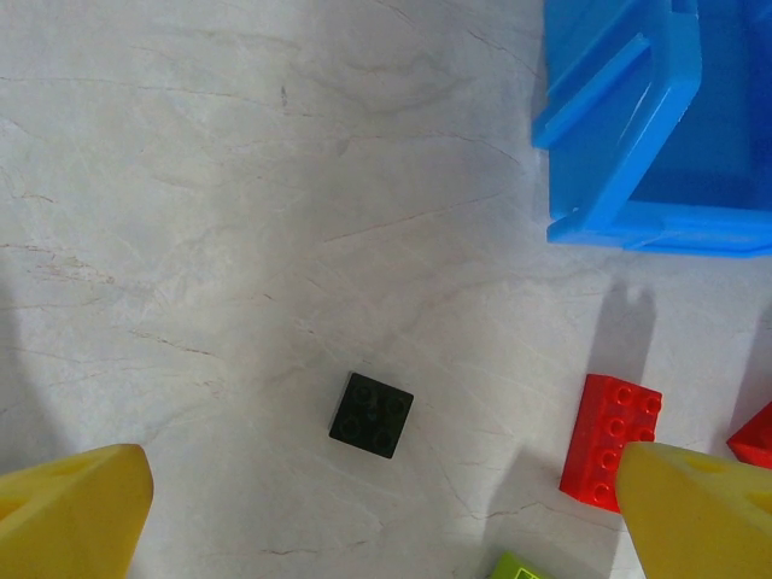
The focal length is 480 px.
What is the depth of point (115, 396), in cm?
22.4
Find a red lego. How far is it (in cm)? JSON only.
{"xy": [618, 415], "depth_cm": 23.3}
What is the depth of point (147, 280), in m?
0.232
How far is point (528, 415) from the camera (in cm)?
24.9
